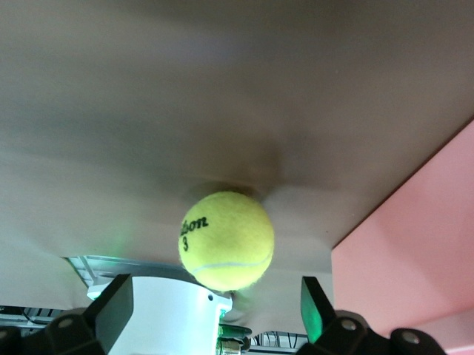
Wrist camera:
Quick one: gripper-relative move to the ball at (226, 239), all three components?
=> Right: 0 centimeters, up: 2 centimeters, forward: 1 centimeter
